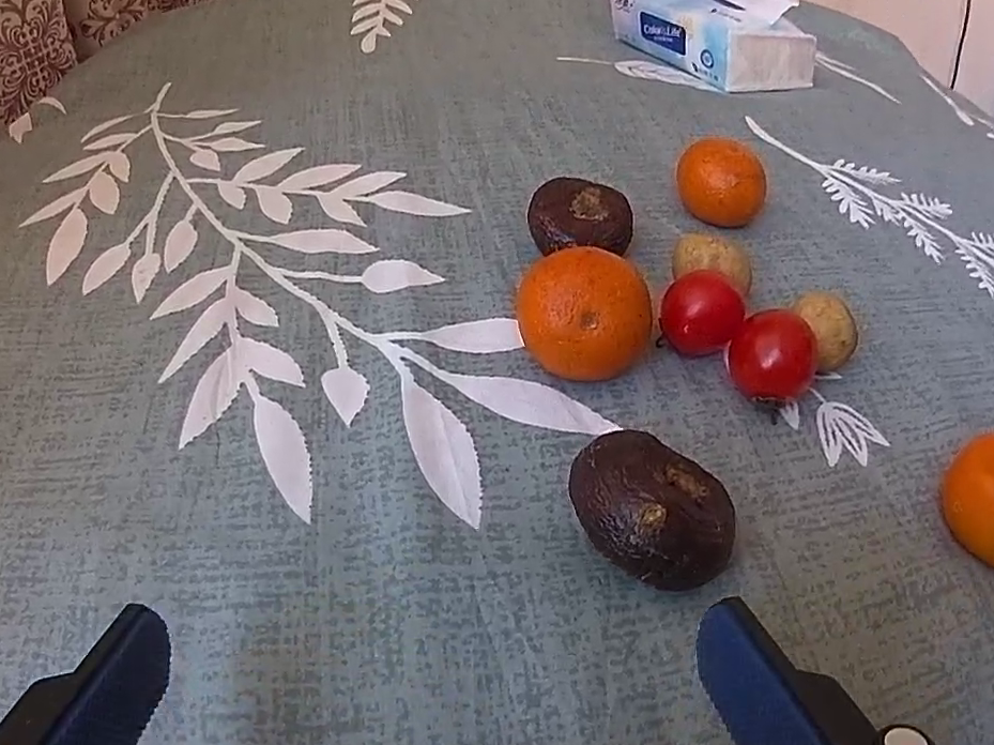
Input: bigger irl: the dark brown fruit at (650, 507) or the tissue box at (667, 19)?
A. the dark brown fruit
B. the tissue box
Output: B
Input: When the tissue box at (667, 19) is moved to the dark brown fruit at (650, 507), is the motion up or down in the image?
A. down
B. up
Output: A
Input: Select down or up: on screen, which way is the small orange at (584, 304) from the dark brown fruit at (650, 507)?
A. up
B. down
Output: A
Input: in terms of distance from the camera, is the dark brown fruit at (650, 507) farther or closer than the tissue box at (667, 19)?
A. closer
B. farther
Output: A
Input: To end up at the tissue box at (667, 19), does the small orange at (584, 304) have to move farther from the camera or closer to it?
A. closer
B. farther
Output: B
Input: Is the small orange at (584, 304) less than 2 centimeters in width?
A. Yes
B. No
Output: B
